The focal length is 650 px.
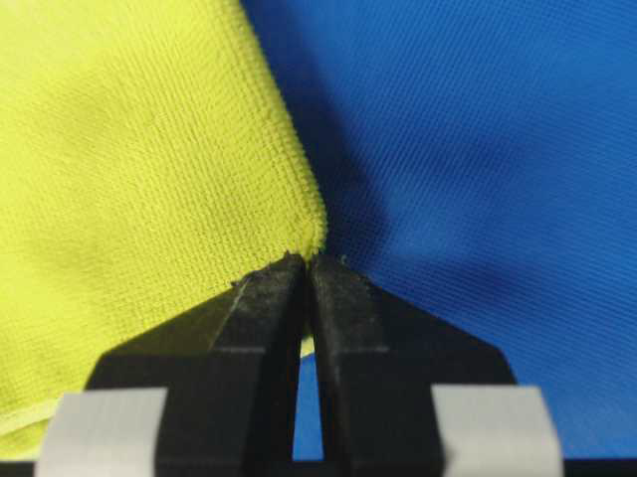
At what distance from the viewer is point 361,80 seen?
17.0cm

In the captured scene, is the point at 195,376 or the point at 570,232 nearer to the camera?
the point at 195,376

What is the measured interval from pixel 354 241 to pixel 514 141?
1.92 inches

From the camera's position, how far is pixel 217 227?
0.159 meters

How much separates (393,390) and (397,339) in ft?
0.051

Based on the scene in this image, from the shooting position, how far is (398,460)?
7.6 centimetres

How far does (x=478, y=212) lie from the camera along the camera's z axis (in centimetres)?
16.9

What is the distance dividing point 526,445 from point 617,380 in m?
0.109

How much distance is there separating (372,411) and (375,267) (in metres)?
0.097

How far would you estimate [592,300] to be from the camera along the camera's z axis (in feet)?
0.549

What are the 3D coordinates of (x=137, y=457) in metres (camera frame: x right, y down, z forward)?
(-0.020, 0.024, 0.073)

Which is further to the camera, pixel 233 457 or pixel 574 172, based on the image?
pixel 574 172

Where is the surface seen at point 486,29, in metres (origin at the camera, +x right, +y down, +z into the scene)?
(0.044, -0.056, 0.166)

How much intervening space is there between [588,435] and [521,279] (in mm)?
46

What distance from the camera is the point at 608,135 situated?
16.4 cm

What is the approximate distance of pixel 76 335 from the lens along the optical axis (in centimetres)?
16.7

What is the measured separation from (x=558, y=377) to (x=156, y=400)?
12.7 cm

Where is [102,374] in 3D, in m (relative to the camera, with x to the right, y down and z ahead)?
(-0.026, 0.016, 0.080)

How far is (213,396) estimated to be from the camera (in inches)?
3.07

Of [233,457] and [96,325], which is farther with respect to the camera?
[96,325]

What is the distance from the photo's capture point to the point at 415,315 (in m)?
0.106
